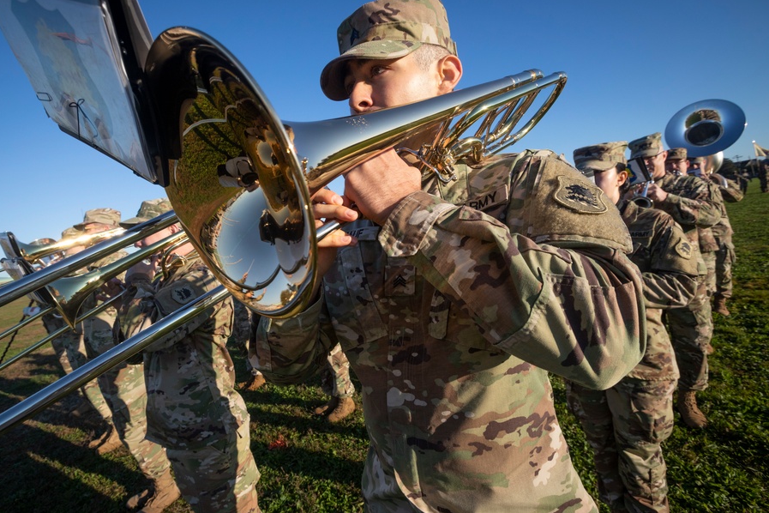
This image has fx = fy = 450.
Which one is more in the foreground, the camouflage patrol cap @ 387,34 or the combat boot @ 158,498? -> The nearer one is the camouflage patrol cap.
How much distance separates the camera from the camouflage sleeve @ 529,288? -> Approximately 48.9 centimeters.
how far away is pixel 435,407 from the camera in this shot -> I'd estimate 64.4 centimeters.
